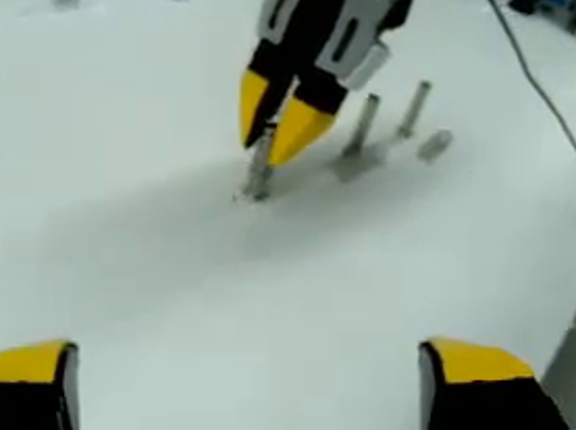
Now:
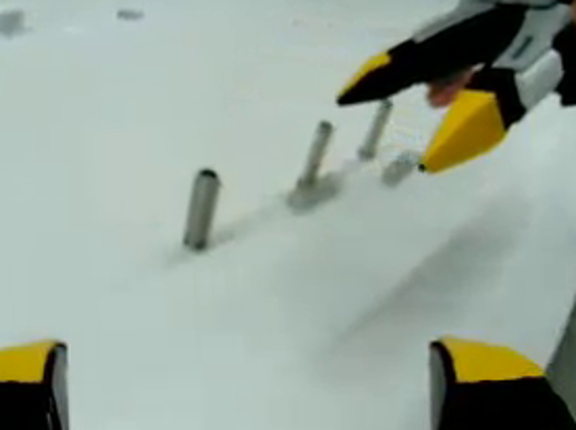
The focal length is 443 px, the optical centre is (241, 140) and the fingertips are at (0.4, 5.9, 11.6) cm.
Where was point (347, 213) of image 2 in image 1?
[385, 185]
